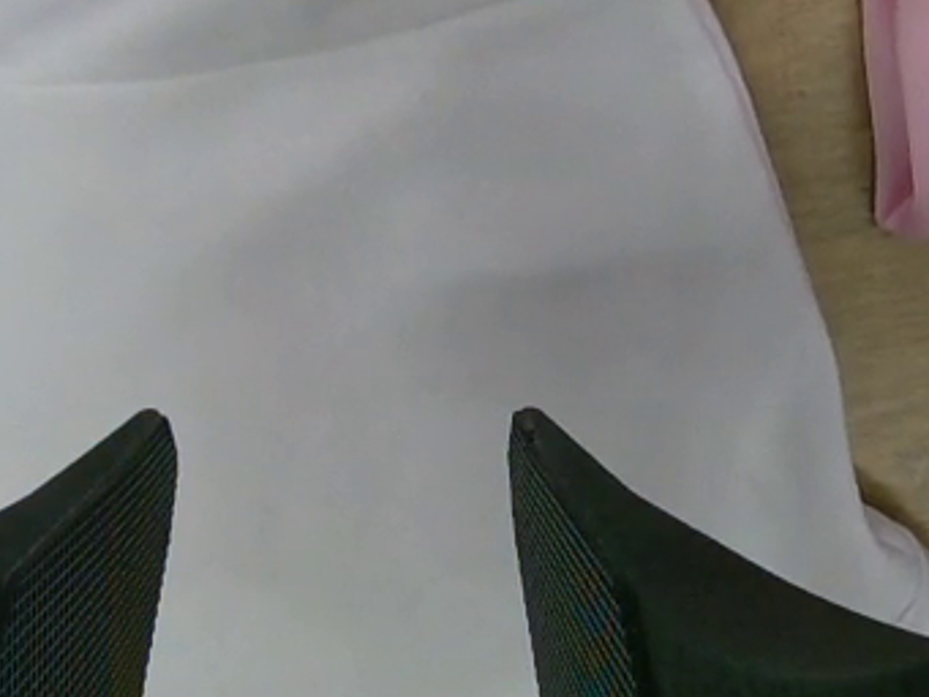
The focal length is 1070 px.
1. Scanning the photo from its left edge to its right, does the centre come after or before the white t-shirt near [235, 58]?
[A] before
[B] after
[B] after
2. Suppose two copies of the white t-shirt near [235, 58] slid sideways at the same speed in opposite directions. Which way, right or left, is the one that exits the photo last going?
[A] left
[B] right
[B] right
